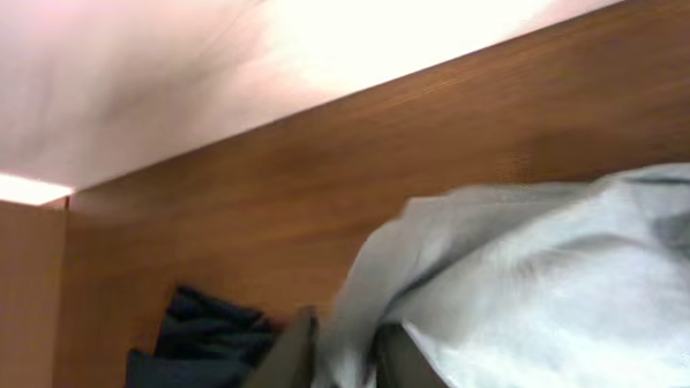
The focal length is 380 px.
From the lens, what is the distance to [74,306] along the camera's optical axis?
1.834 feet

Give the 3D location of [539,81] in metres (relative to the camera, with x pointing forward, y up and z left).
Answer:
(0.351, 0.107, -0.185)

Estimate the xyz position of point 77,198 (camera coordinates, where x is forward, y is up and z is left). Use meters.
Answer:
(0.615, -0.007, 0.439)

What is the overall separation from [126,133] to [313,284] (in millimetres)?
301

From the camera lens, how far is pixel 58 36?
307 millimetres

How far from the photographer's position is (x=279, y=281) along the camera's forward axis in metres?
0.42

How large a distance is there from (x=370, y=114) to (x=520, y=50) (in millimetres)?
164

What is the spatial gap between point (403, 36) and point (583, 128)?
18.3 cm

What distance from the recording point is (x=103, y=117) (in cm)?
42.8

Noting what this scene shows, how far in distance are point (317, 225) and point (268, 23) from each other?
21.0cm

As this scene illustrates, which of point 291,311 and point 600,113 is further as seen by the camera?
point 291,311

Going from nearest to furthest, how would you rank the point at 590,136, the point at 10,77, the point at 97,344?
the point at 590,136
the point at 10,77
the point at 97,344

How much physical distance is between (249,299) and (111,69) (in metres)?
0.28

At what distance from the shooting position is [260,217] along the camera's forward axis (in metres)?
0.45

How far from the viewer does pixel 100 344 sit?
520 mm

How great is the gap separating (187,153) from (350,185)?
0.858ft

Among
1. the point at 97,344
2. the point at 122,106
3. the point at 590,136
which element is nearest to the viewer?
the point at 590,136

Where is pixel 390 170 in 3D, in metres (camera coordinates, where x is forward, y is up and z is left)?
(0.396, 0.025, -0.048)

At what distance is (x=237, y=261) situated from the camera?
454mm

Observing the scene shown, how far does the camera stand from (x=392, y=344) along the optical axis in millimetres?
76

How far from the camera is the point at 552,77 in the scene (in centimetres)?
34.7

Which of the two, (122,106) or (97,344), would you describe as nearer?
(122,106)

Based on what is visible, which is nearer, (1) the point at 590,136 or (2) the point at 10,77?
(1) the point at 590,136
